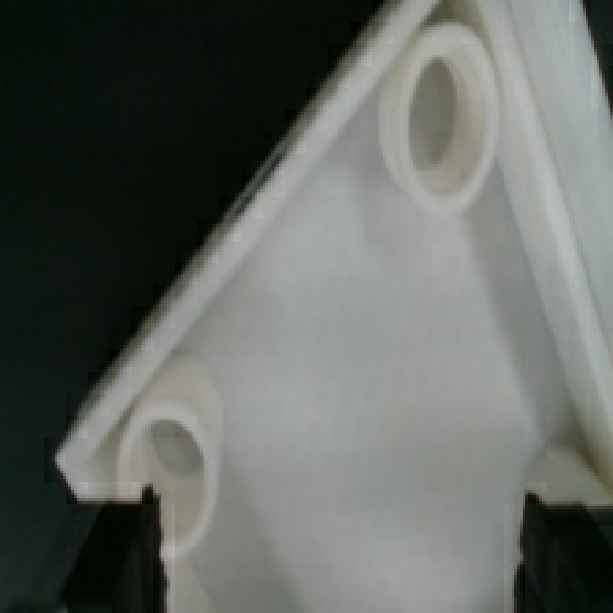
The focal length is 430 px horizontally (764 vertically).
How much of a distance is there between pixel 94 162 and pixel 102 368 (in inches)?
1.72

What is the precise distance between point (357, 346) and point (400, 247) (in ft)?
0.092

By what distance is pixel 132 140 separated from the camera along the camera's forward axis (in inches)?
6.11

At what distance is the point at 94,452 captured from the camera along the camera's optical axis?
0.145 metres

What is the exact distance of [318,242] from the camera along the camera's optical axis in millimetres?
166

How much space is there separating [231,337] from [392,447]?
0.237ft

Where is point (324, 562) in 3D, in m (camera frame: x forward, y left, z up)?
(0.187, -0.006, -0.064)

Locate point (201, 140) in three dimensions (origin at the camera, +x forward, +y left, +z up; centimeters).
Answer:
(15.7, 4.0, 3.3)

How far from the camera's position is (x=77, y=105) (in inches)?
5.98

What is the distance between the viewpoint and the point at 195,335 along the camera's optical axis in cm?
16.8

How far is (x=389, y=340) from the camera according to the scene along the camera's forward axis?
0.575 ft

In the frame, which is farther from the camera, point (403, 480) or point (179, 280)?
point (403, 480)

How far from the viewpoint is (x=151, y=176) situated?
0.517ft

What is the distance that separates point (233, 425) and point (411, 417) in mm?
74

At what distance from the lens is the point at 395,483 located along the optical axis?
0.607 ft

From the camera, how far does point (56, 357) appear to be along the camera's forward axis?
16.4cm

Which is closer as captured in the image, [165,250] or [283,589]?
[165,250]

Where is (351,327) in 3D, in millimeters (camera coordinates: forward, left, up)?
(173, -16, -6)

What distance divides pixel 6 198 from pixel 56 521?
7.3cm
